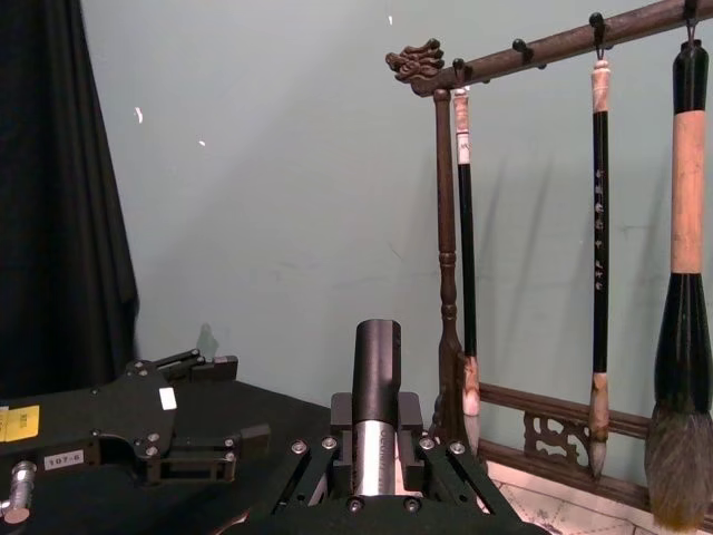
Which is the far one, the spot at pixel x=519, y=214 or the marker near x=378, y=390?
spot at pixel x=519, y=214
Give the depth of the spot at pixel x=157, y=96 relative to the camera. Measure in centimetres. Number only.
68.7
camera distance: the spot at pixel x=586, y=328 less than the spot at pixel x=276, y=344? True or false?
true
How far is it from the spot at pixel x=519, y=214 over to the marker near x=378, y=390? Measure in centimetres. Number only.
30.7
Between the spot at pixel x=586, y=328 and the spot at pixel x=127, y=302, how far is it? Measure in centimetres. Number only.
75.0
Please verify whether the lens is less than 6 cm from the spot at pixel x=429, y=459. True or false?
false
